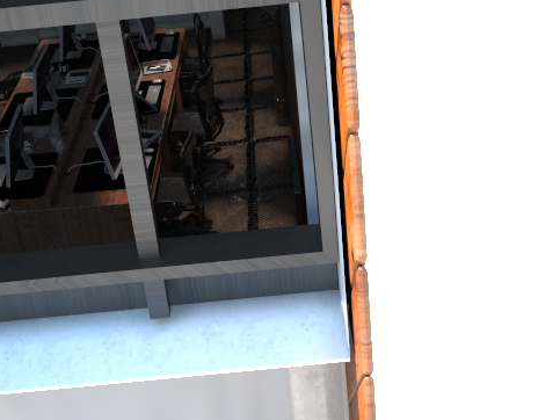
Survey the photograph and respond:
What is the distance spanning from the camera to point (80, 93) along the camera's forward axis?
10.8 meters

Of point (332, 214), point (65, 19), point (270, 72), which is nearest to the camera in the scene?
point (65, 19)

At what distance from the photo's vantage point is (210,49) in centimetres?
1354

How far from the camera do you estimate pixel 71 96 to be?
10.7 m

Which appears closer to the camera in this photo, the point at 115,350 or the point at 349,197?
the point at 349,197

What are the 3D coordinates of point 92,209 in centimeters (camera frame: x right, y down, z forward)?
(-159, -1, 871)

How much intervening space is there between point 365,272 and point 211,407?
4.76ft

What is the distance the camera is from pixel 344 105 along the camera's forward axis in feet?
7.37

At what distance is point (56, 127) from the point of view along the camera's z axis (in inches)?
388

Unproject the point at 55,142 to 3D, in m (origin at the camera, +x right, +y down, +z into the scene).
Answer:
(-2.15, -0.65, 9.82)

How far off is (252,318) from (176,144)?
27.1 feet

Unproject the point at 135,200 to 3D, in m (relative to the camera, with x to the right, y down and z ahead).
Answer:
(-0.41, -0.03, 2.87)

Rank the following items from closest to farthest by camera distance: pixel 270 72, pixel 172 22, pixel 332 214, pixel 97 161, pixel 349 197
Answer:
1. pixel 349 197
2. pixel 332 214
3. pixel 97 161
4. pixel 270 72
5. pixel 172 22

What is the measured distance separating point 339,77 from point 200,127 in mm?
8193

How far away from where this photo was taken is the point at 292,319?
10.1 feet

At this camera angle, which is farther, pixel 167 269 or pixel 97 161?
pixel 97 161

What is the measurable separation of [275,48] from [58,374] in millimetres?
8268

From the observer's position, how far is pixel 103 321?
10.3ft

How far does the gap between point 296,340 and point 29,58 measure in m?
11.6

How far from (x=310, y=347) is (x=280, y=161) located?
7762 mm

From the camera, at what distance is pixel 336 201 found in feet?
9.02

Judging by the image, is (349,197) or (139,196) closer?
(349,197)

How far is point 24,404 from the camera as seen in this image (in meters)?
3.67
